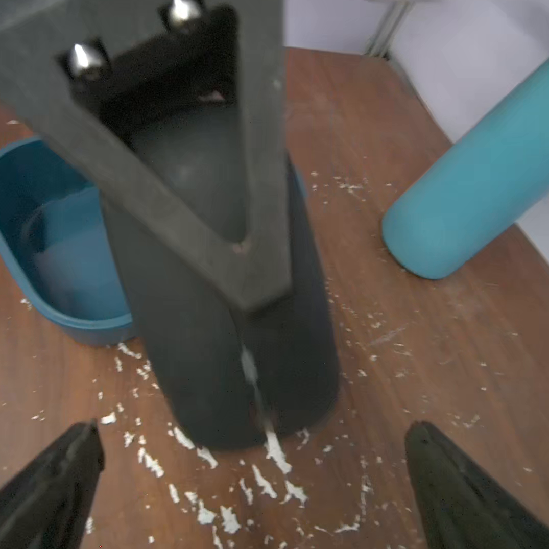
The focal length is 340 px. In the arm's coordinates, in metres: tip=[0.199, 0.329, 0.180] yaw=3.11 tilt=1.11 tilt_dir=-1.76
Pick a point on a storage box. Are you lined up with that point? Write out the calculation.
Storage box: at (52, 227)
Where the gripper would land if it went straight down: (171, 486)
Offset right in the image ≈ -0.127 m
Offset up in the image ≈ 0.175 m
Image right, in the arm's axes = (cos(yaw), sin(yaw)) = (cos(3.11), sin(3.11)) = (-1.000, 0.032)
Image up, in the arm's axes = (-sin(yaw), cos(yaw)) = (-0.032, -1.000)
Move = offset right × image right + offset up × image up = -0.127 × (-1.000, 0.032) + 0.175 × (-0.032, -1.000) = (0.121, -0.179) m
New position = tip + move = (0.199, 0.329) + (0.121, -0.179) = (0.320, 0.150) m
Distance to move = √(0.121² + (-0.179)²) = 0.216 m
Lined up (within 0.02 m)? 0.216 ≥ 0.02, so no
